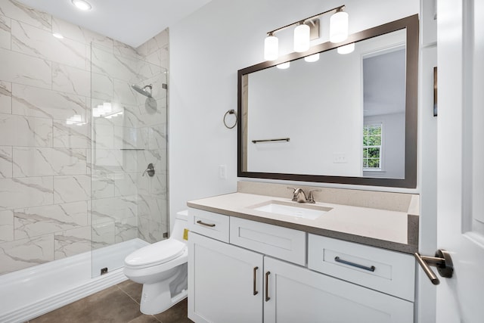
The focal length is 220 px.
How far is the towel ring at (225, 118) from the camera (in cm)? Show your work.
Endpoints: (230, 109), (230, 129)
Real size ≈ 17.2 cm
Size in the image = 129 − 109 = 20 px
Distance = focal length × real size / size in the image = 220 × 17.2 / 20 = 189.2 cm
